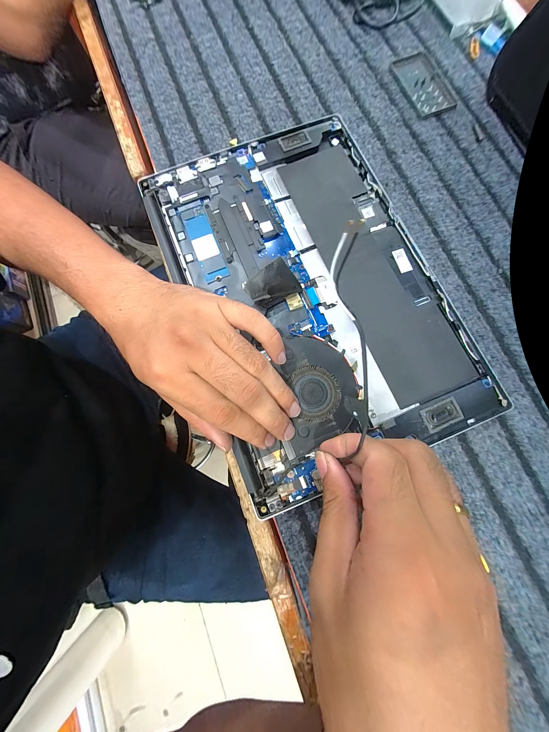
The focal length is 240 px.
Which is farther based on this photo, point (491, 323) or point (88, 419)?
point (88, 419)

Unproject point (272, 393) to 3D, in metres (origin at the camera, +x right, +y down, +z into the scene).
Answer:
(-0.001, 0.018, 0.159)

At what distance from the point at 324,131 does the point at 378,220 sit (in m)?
0.112

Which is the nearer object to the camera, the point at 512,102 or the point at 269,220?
the point at 269,220

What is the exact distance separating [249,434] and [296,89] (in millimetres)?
373

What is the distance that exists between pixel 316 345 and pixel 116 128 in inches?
13.02

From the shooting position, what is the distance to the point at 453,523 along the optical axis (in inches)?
3.87

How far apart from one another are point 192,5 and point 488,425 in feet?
1.895

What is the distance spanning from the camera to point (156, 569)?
0.347m

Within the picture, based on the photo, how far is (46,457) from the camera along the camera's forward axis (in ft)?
0.729

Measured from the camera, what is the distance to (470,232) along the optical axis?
8.88 inches

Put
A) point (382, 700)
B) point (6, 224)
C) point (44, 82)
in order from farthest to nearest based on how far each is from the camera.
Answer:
point (44, 82) → point (6, 224) → point (382, 700)

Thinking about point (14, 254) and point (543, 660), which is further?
point (14, 254)

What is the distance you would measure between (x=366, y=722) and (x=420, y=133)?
1.365 feet

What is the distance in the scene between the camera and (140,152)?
261 millimetres

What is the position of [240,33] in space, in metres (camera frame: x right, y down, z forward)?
(-0.041, -0.401, 0.285)

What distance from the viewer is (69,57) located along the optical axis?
47.4 centimetres

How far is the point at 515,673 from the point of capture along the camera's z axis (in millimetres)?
160

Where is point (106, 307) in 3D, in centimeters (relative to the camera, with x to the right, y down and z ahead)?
(-12.1, -4.2, 17.1)

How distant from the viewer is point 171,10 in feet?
0.963

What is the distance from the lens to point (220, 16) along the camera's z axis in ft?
0.963

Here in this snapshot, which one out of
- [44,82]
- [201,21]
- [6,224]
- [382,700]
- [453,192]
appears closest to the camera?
[382,700]

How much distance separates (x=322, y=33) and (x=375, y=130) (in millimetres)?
154
